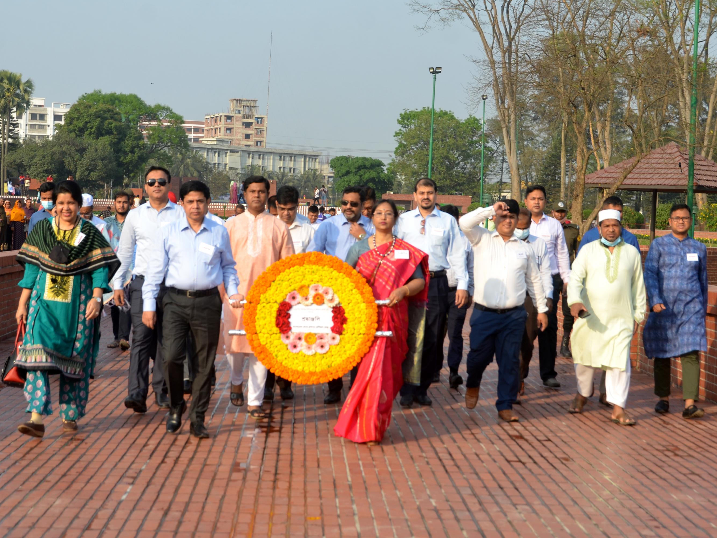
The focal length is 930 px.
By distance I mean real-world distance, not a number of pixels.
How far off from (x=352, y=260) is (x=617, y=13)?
66.4 feet

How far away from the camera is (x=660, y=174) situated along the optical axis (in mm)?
20808

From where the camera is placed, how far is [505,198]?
750 cm

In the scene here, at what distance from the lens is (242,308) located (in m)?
7.13

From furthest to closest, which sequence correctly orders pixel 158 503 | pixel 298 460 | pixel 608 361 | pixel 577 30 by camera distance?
pixel 577 30 → pixel 608 361 → pixel 298 460 → pixel 158 503

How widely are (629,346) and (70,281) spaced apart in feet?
14.8

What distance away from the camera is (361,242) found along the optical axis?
7.59 metres

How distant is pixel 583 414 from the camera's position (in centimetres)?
818

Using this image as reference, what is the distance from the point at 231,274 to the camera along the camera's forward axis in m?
6.95

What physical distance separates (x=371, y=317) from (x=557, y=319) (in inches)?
270

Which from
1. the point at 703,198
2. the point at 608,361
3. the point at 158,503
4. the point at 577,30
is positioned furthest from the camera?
the point at 703,198

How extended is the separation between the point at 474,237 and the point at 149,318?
2.87 meters

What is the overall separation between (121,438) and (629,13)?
22.3 meters

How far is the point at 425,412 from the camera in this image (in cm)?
812

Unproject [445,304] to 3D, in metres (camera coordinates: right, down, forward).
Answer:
(0.79, 0.33, 8.47)

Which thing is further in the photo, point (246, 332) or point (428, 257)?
point (428, 257)

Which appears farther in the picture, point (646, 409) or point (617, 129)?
point (617, 129)

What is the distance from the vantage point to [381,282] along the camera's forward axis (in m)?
7.07

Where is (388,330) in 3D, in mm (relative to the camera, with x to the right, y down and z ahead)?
(221, 459, 6958)

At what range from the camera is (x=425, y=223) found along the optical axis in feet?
28.1

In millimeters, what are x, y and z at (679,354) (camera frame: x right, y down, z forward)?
(2796, 741, 8165)

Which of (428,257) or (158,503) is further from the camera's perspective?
(428,257)

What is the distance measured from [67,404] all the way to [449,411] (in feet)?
10.6
